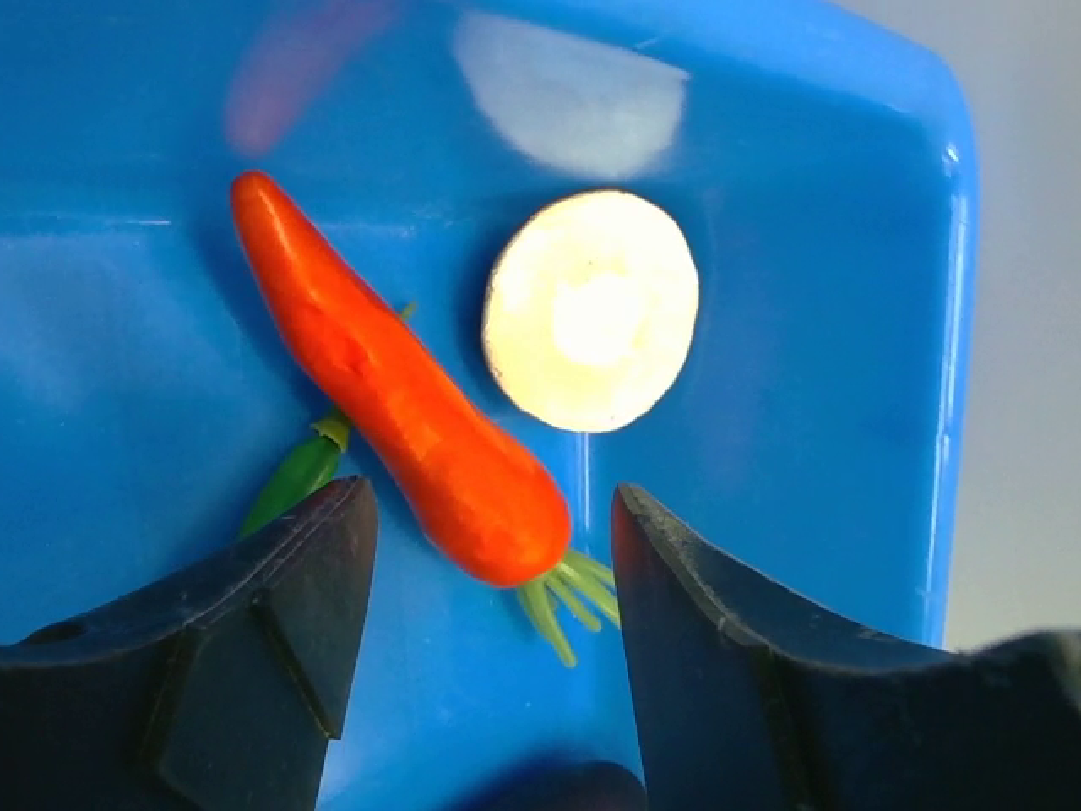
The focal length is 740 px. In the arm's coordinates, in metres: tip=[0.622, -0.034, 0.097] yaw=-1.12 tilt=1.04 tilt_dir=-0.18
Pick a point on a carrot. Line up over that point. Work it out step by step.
Carrot: pixel (480, 490)
Where the gripper would land: (315, 452)
Offset right in the picture ~ 0.031 m
Offset up in the picture ~ -0.011 m
Picture right, in the arm's axes = (cos(yaw), sin(yaw)) = (cos(-1.12), sin(-1.12)) = (0.436, -0.900)
Picture up, in the arm's axes = (-sin(yaw), cos(yaw)) = (0.900, 0.436)
Move = offset right * picture right + offset up * picture up = 0.031 * (0.436, -0.900) + (-0.011) * (0.900, 0.436) = (0.004, -0.033) m
Goal = tip + move = (0.622, -0.034) + (0.004, -0.033) = (0.626, -0.067) m
Length of the move = sqrt(0.004**2 + (-0.033)**2) = 0.033 m
Already lined up (within 0.02 m)? 0.033 >= 0.02, so no
